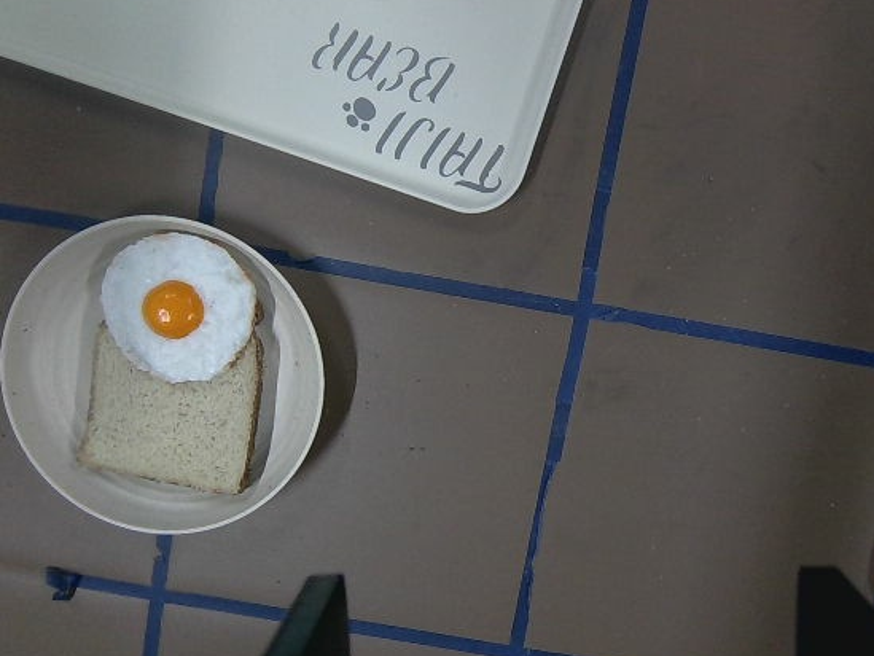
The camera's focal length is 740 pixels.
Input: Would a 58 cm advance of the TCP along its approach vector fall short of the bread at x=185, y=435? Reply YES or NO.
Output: NO.
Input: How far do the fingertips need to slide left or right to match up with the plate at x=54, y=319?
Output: 30 cm to the left.
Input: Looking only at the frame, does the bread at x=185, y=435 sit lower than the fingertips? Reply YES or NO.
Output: NO.
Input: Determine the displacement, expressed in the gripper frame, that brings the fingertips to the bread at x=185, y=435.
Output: 22 cm to the left, 5 cm down, 30 cm forward.
